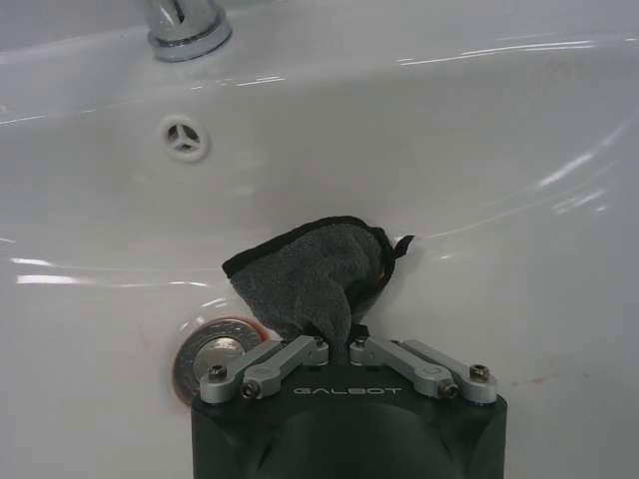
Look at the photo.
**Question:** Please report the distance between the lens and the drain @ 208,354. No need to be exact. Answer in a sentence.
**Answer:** It's 0.24 meters away.

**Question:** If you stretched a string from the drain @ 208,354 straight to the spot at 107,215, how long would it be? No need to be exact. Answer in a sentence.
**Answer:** They're about 0.11 meters apart.

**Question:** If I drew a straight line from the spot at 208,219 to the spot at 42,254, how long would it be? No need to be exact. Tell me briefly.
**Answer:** approx 0.12 meters

